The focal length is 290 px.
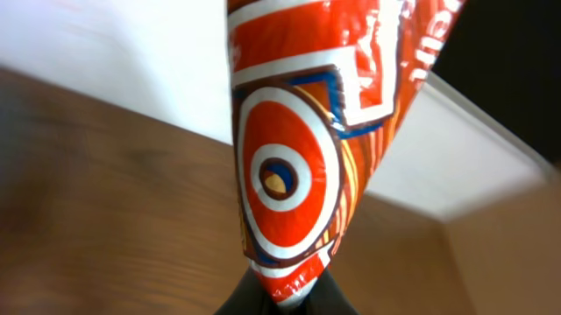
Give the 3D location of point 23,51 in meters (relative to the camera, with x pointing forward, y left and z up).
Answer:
(0.464, 0.427, 0.176)

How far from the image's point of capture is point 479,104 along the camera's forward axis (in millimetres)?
667

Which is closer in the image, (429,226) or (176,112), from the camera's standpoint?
(176,112)

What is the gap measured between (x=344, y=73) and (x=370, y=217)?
0.884 metres

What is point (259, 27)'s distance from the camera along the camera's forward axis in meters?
0.051

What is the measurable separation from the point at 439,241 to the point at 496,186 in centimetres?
27.6

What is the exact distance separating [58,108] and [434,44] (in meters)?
0.611

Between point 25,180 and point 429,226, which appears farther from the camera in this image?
point 429,226

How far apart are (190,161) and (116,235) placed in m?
0.202

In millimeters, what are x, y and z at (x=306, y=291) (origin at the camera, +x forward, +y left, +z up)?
(63, -5, -30)

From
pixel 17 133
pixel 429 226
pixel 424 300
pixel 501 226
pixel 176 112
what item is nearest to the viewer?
pixel 17 133

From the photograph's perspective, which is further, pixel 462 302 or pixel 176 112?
pixel 462 302

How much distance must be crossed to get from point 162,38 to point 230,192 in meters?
0.323

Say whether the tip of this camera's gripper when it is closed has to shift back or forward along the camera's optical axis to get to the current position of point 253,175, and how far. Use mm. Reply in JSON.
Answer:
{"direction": "back", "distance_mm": 37}

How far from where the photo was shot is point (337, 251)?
28.19 inches

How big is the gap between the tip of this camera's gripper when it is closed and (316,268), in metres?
0.036

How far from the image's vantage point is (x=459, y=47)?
54.8cm

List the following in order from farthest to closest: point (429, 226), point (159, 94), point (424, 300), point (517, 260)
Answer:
point (429, 226)
point (517, 260)
point (424, 300)
point (159, 94)

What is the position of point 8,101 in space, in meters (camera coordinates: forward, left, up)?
(0.452, 0.440, 0.090)

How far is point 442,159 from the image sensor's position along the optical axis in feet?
2.574

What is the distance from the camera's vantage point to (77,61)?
1.577 ft

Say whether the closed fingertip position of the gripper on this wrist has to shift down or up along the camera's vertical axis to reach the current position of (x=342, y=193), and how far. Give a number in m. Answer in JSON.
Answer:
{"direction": "up", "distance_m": 0.027}

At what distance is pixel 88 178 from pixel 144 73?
202 mm

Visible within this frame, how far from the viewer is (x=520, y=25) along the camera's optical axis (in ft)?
1.709

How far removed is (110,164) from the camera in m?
0.496

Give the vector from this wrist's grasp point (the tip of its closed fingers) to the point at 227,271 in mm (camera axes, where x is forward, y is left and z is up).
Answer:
(427, 100, -176)

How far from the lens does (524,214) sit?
0.892 metres
